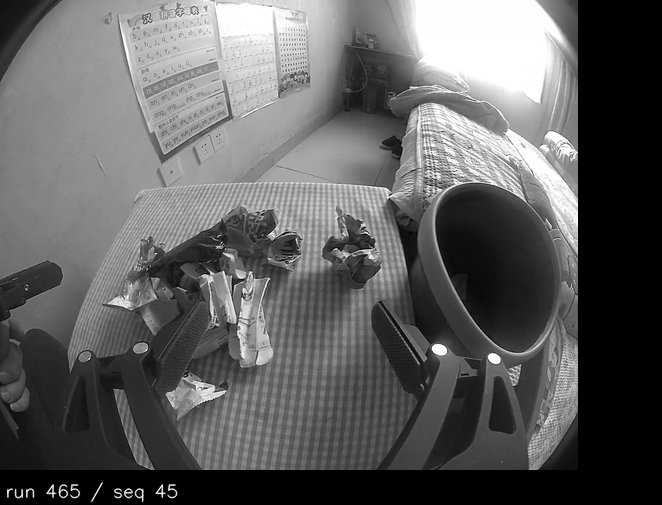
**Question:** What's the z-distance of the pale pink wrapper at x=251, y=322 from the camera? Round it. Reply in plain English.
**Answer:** It's 0.22 m away.

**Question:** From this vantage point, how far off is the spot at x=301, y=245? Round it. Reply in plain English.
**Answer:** It's 0.33 m away.

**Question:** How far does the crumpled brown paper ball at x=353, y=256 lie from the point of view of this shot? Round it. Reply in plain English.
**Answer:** It's about 0.24 m away.

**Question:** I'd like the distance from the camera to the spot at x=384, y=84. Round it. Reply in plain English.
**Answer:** The spot at x=384, y=84 sits about 1.68 m away.

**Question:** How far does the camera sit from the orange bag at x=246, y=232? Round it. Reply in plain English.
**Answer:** It's about 0.29 m away.

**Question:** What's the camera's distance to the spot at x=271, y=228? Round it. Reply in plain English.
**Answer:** Close to 0.28 m.

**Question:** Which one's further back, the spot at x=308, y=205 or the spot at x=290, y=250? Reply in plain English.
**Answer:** I'd go with the spot at x=308, y=205.

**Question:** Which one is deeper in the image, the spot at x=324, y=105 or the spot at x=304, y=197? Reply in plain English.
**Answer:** Farther: the spot at x=324, y=105

